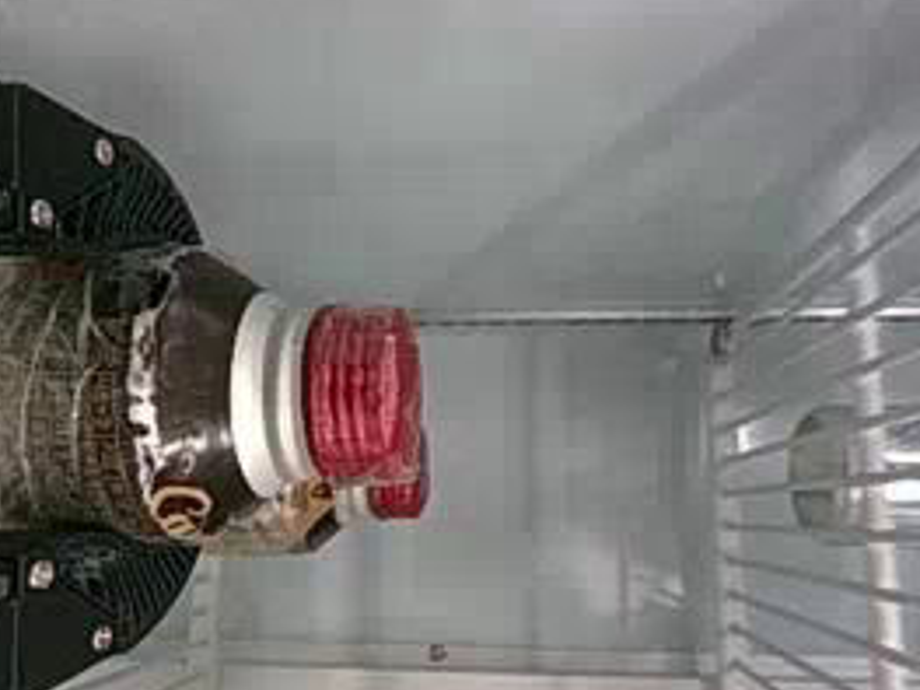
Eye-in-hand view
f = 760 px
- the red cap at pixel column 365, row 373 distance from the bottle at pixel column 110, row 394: 43 mm.
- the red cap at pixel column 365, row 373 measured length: 31 mm.
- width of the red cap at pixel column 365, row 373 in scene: 20 mm.
